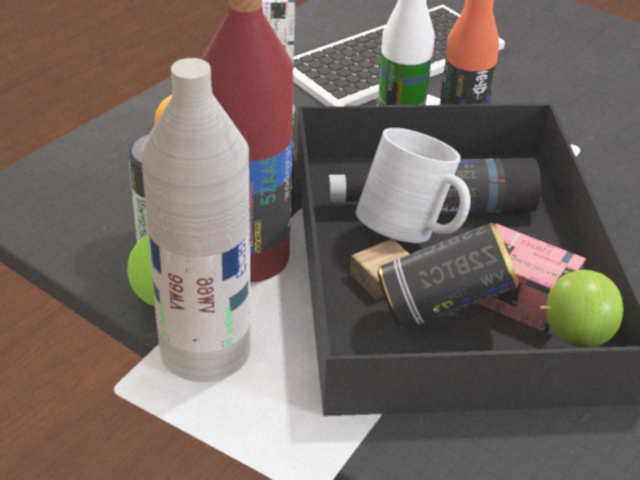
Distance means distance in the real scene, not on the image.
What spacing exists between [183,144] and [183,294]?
150mm

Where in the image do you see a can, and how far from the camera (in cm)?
(447, 276), 95.8 cm

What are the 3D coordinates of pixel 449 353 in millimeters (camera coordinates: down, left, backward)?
(99, -113, -901)

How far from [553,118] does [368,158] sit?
0.728 ft

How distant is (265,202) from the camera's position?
1.009 metres

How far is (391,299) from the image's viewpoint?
0.968 metres

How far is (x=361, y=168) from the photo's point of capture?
1228 millimetres

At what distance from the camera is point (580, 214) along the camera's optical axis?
3.657 ft

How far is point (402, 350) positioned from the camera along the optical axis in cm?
100.1

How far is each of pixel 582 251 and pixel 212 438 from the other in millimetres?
456

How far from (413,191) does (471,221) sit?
0.470ft

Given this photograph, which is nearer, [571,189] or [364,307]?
[364,307]

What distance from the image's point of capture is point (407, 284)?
96.6 cm

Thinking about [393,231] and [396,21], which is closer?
[393,231]

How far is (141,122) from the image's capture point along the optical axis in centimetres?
129.3

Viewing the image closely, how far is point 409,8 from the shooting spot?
116.7 cm

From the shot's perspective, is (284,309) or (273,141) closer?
(273,141)

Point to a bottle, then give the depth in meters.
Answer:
[198,230], 0.847 meters

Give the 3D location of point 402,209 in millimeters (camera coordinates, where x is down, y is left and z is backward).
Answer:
(-31, -84, -1048)
